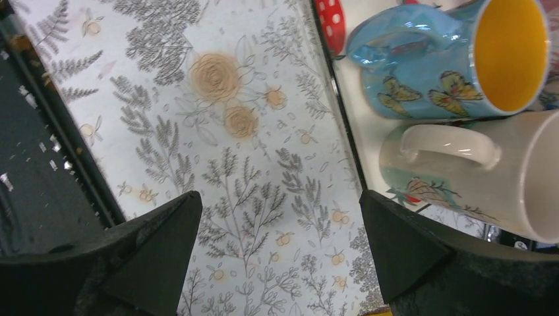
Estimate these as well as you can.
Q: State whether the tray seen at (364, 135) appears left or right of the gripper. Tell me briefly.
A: The lateral correction needed for the tray seen at (364, 135) is to the right.
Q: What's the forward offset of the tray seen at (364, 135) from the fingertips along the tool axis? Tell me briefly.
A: The axial distance from the jaws to the tray seen at (364, 135) is 12.6 cm.
